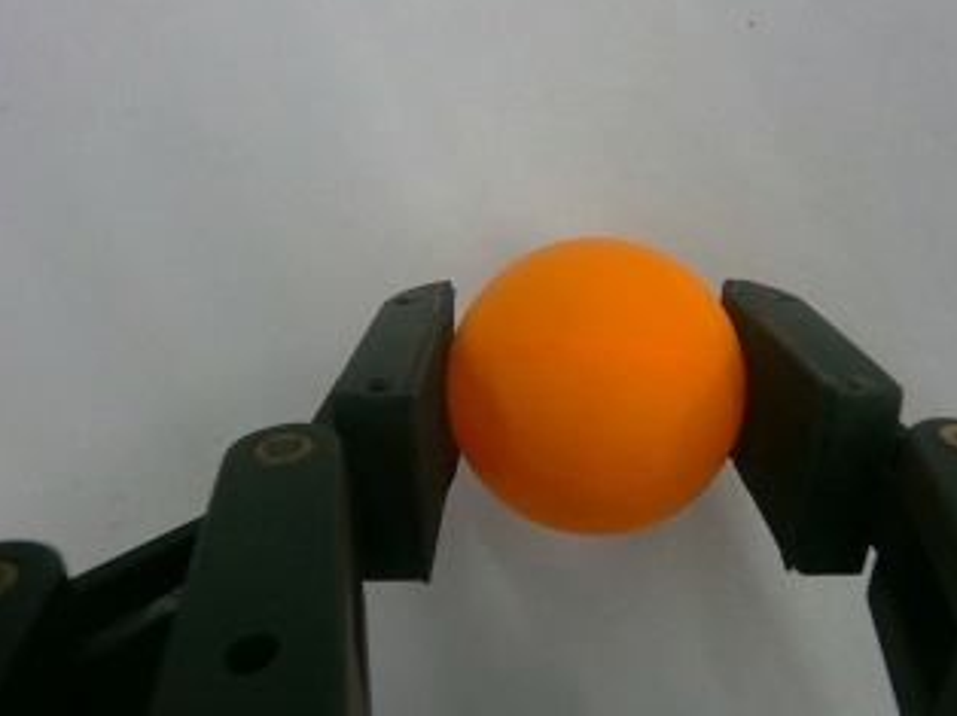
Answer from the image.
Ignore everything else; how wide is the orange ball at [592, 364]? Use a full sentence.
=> Width-wise, the orange ball at [592, 364] comes in at 4.2 centimeters.
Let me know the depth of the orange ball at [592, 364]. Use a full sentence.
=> In camera coordinates, the orange ball at [592, 364] has a depth of 8.7 centimeters.
